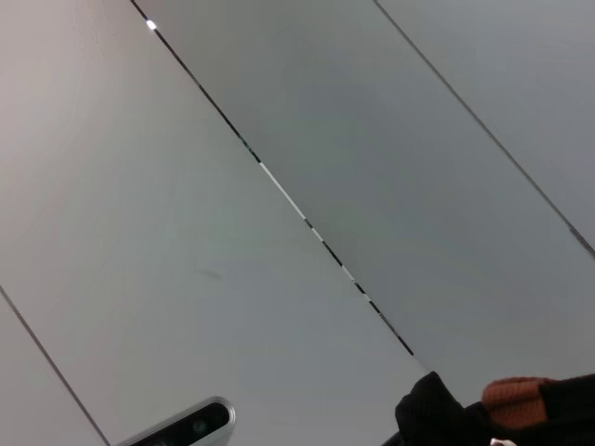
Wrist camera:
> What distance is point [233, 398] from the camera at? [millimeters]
767 millimeters
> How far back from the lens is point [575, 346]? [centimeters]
57.6 centimeters
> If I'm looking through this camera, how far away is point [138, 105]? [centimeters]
85.5 centimeters
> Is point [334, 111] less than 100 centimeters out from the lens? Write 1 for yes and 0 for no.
1
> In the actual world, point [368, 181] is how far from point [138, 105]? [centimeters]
39.1 centimeters
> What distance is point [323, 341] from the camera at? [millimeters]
816 millimeters
